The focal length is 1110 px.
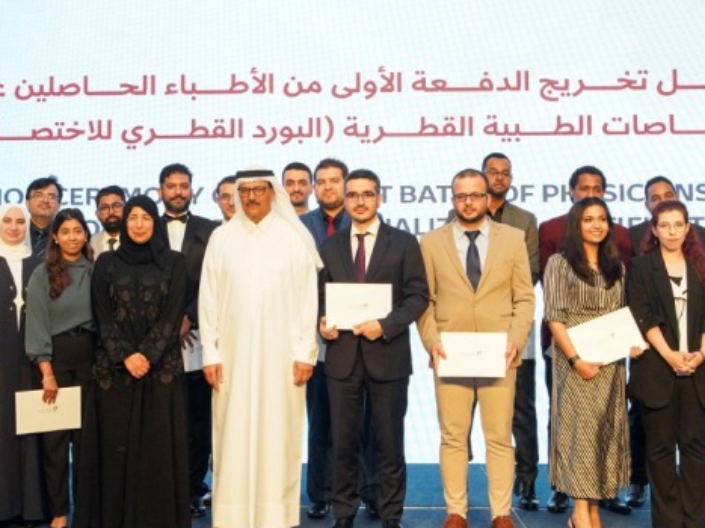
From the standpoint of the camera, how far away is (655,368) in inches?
158

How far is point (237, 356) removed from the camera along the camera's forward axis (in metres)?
4.09

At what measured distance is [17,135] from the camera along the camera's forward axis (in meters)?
5.99

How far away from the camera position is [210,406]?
4.60 metres

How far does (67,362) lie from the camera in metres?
4.17

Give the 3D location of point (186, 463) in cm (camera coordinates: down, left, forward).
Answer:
(74, 62, 413)

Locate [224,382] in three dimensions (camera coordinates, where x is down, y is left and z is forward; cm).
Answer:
(44, 48, 410)

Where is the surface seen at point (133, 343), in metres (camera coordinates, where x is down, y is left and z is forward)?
(0.29, 0.81, 4.09)

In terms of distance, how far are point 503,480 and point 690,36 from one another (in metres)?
3.09

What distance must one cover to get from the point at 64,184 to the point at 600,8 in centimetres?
306

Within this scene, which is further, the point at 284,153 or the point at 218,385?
the point at 284,153

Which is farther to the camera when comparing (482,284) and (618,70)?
(618,70)

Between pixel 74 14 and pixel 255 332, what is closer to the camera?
pixel 255 332

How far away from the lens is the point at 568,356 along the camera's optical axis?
4.00 meters

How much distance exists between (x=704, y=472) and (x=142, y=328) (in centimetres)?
211

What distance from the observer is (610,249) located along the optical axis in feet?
13.1

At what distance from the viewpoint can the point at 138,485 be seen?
4.07 m

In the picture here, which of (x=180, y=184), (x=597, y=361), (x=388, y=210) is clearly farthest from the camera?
(x=388, y=210)

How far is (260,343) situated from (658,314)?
1439mm

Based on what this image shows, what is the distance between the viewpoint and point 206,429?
4567 mm

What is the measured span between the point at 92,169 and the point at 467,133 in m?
2.04

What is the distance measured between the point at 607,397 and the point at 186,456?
1545 mm

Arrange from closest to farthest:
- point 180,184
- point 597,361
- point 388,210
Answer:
point 597,361 < point 180,184 < point 388,210
